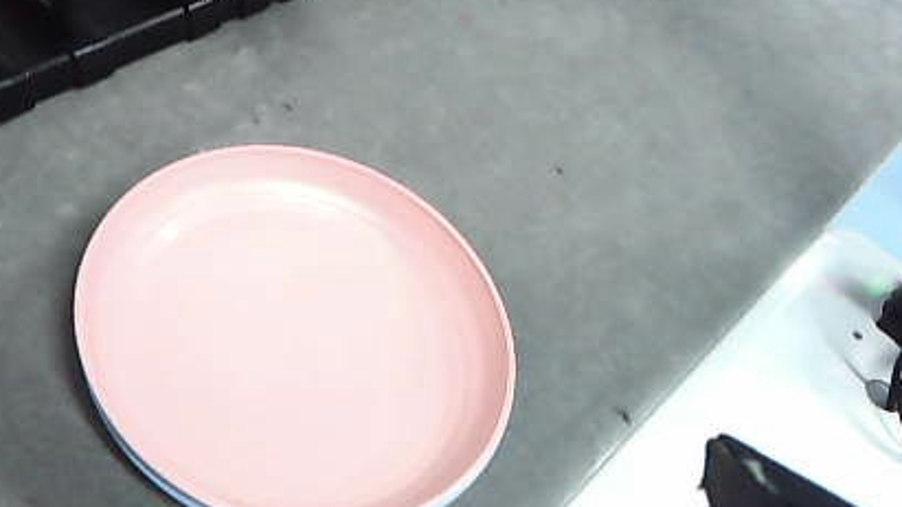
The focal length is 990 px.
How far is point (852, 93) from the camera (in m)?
0.720
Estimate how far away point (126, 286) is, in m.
0.458
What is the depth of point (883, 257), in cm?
63.1
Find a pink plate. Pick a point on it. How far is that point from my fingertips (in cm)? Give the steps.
Where the fingertips would meet: pixel (343, 470), depth ≈ 12.3 cm
Pink plate: pixel (297, 341), depth ≈ 47.4 cm
Ahead = object depth - fingertip depth = 47.4 - 12.3 = 35.1 cm
Right of the fingertips ≈ -1.9 cm
Down from the fingertips ≈ 2.3 cm
Distance = sqrt(ahead^2 + right^2 + down^2) = sqrt(35.1^2 + (-1.9)^2 + 2.3^2) = 35.2 cm
